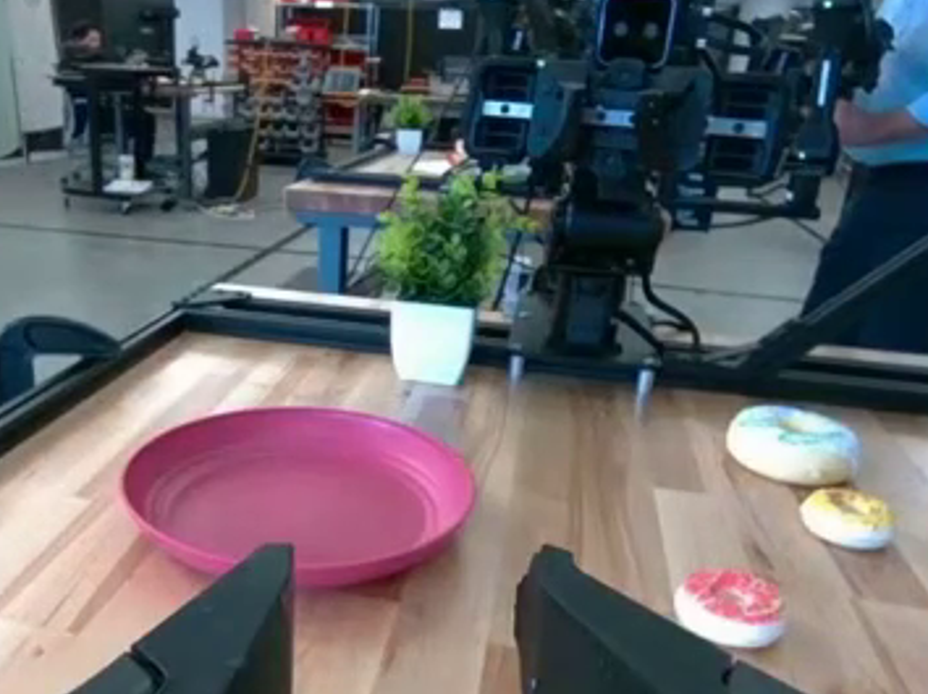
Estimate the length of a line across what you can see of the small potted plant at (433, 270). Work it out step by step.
Actual size ≈ 9.0 cm
Opposite edges: (381, 248), (485, 292)
Size in pixels = √((485 - 381)² + (292 - 248)²) = 113 px
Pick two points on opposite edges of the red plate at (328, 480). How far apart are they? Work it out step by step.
Actual size ≈ 19.5 cm
Opposite edges: (124, 497), (473, 497)
Size in pixels = 473 - 124 = 349 px
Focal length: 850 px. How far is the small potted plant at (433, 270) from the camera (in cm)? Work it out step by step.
Depth = focal length · actual size / size in pixels = 850 · 9.0 / 113 = 67.7 cm
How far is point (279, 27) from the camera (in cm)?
479.6
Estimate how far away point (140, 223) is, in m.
5.44
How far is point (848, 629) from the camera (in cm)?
41.1
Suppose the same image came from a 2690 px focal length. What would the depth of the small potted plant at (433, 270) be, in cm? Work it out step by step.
Depth = focal length · actual size / size in pixels = 2690 · 9.0 / 113 = 214.2 cm
